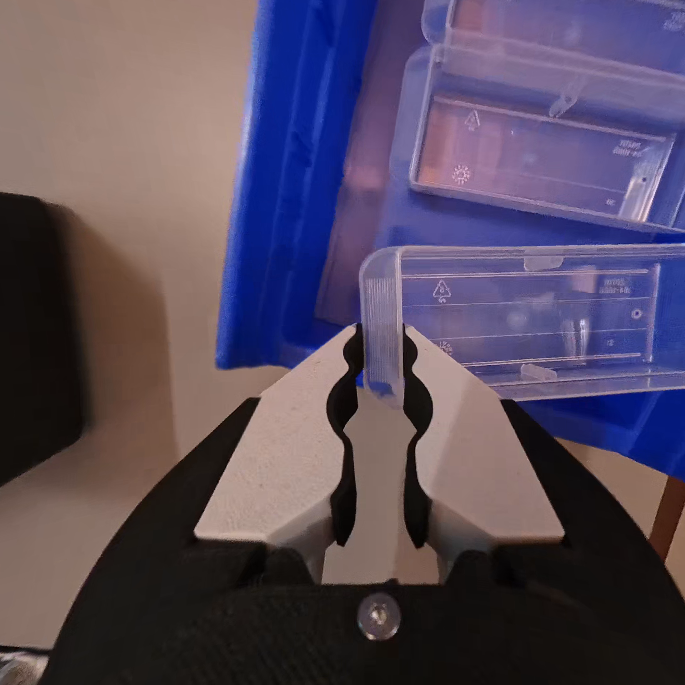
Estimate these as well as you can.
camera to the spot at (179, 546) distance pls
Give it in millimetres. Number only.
63
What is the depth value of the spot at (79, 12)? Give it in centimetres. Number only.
22.5
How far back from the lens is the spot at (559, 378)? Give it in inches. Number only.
6.0
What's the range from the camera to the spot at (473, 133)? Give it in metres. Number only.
0.204
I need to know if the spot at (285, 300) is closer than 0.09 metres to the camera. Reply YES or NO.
NO.
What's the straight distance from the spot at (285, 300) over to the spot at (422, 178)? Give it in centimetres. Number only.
10.8
